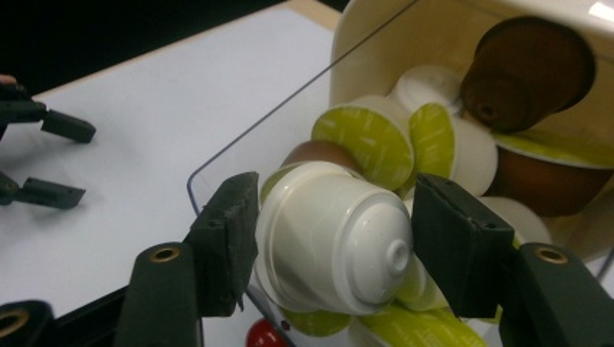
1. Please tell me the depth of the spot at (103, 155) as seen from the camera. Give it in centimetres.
approximately 31.3 centimeters
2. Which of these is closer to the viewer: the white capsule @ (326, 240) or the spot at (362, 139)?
the white capsule @ (326, 240)
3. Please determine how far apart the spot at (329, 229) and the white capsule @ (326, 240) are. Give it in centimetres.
approximately 0.3 centimeters
